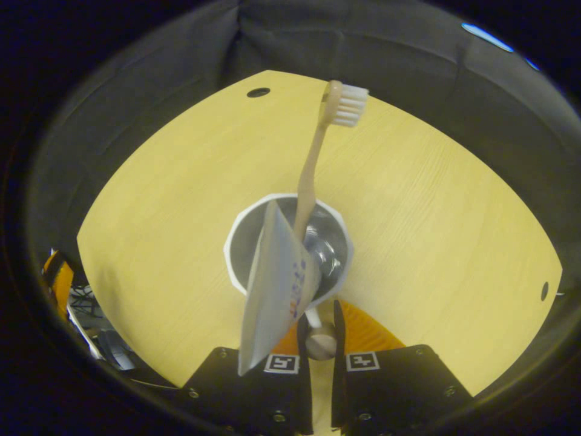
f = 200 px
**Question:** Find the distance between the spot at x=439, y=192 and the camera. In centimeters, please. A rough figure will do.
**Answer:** I'd say 24 centimeters.

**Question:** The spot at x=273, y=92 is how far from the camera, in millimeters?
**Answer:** Estimated at 353 millimeters.

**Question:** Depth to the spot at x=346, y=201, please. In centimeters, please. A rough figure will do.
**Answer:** 24 centimeters or so.

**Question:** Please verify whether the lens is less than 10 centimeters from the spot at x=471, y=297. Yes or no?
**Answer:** no

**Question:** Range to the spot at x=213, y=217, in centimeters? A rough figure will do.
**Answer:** Depth: 25 centimeters.

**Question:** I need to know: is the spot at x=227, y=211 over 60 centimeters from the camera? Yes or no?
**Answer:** no

